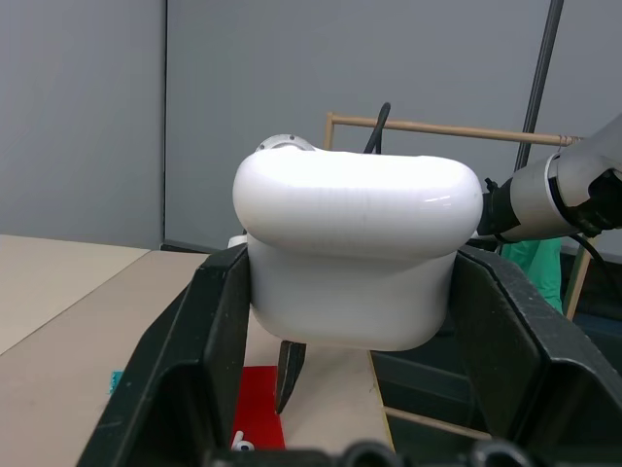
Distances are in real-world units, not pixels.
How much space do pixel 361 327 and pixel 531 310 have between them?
0.128 ft

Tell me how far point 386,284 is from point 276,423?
26.9cm

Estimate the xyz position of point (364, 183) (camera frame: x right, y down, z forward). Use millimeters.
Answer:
(11, -10, 77)

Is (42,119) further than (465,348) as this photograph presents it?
Yes

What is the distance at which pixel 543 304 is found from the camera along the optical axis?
0.218ft

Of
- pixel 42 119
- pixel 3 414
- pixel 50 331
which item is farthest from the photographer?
pixel 42 119

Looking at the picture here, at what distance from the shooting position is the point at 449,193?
0.247 ft

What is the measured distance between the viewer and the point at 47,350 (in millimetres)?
390

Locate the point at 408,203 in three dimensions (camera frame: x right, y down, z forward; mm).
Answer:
(19, -6, 75)

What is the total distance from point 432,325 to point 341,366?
1.069 ft

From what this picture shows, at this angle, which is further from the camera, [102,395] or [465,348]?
[102,395]

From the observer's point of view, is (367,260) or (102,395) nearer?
(367,260)

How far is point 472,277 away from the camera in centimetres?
8.2

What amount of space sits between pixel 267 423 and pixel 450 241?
28.7 cm

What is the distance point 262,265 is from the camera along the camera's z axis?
0.090 metres

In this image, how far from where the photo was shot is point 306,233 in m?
0.078

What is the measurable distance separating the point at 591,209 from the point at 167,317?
12.96 inches

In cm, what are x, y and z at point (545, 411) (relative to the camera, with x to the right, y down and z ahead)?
(3.9, 2.9, 6.3)

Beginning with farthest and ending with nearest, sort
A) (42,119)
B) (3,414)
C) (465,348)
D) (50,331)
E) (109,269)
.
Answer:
(42,119), (109,269), (50,331), (3,414), (465,348)

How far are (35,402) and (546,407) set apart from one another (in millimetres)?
390

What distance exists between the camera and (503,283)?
7.3 cm

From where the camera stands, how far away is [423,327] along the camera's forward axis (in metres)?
0.091

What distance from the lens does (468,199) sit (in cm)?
7.6
